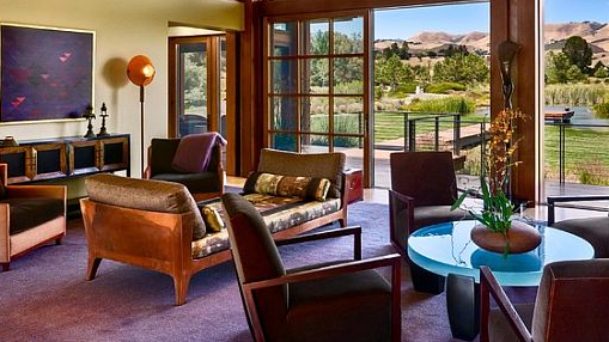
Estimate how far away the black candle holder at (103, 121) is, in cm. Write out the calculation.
Opposite edges: (103, 102), (103, 136)
Physical size ≈ 37.3 cm
Size in the image = 136 - 102 = 34 px
Focal length ≈ 550 px
Distance = focal length * physical size / size in the image = 550 * 37.3 / 34 = 603.4 cm
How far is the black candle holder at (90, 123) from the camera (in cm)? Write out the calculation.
Opposite edges: (88, 104), (91, 138)
Physical size ≈ 36.1 cm
Size in the image = sqrt((91 - 88)^2 + (138 - 104)^2) = 34 px
Distance = focal length * physical size / size in the image = 550 * 36.1 / 34 = 584.0 cm
